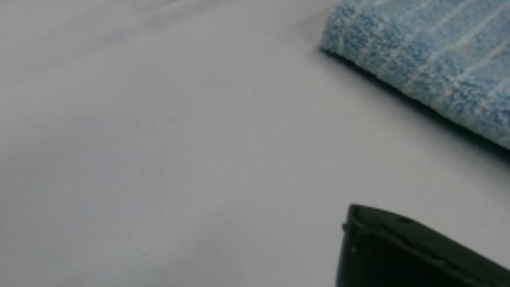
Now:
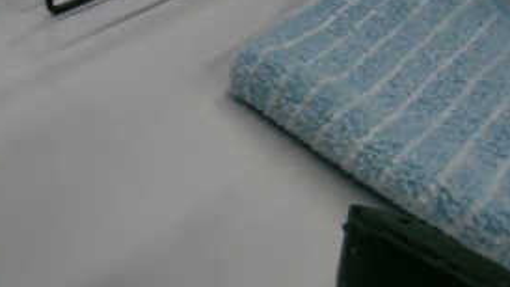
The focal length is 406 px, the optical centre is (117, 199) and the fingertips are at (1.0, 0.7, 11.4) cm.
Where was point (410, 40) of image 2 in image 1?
[490, 3]
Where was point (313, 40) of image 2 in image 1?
[400, 1]
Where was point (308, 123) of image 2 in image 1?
[402, 67]
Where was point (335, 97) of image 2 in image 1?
[431, 43]
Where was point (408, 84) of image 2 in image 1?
[492, 40]
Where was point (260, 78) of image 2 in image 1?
[356, 28]
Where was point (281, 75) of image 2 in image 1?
[379, 24]
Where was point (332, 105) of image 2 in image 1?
[428, 48]
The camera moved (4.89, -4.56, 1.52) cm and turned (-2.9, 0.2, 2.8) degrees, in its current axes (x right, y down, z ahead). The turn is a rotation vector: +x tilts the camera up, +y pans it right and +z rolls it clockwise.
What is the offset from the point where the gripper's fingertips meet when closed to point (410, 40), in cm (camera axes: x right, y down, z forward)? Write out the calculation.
In image 1: (490, 3)
Lens distortion: small
With the camera's turn undone = (490, 3) rotated by (2.9, -0.2, -2.8) degrees = (487, -41)
Shift in y = -41 − 40 = -81 px
Pixels from centre = -41 − 199 = -240 px
Depth = (focal length × move down − pixels from centre × move ahead) ÷ shift = (406 × (-4.56) − (-240) × 1.52) ÷ (-81) = (-1851.36 − (-364.8)) ÷ (-81) = -1486.56 ÷ (-81) = 18.4 cm
Right of the camera ≈ 13.5 cm
Down from the camera ≈ -7.3 cm
Offset = (right, down, depth) − fingertips = (13.5, -7.3, 18.4) − (1.0, 0.7, 11.4) = (12.5, -8.0, 7.0) cm
Between the fingers? no
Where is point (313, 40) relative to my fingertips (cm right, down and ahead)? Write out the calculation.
In image 1: (400, 1)
Lens distortion: small
With the camera's turn undone = (400, 1) rotated by (2.9, -0.2, -2.8) degrees = (395, -39)
Shift in x = 395 − 313 = 82 px
Pixels from centre = 395 − 117 = 278 px
Depth = (focal length × move right − pixels from centre × move ahead) ÷ shift = (406 × 4.89 − 278 × 1.52) ÷ 82 = (1985.34 − 422.56) ÷ 82 = 1562.78 ÷ 82 = 19.1 cm
Right of the camera = (x − centre x) × depth ÷ focal length = (313 − 117) × 19.1 ÷ 406 = 9.2 cm
Down from the camera = (y − centre y) × depth ÷ focal length = (40 − 199) × 19.1 ÷ 406 = -7.5 cm
Offset = (right, down, depth) − fingertips = (9.2, -7.5, 19.1) − (1.0, 0.7, 11.4) = (8.2, -8.2, 7.7) cm
Between the fingers? no
